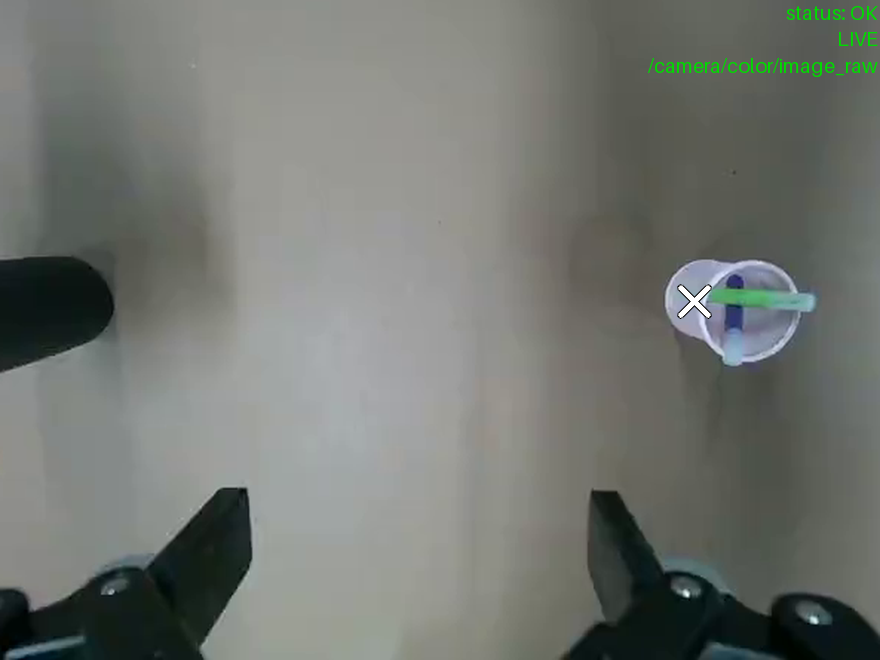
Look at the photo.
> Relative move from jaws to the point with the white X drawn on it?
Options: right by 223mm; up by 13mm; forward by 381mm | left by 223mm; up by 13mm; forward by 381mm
right by 223mm; up by 13mm; forward by 381mm
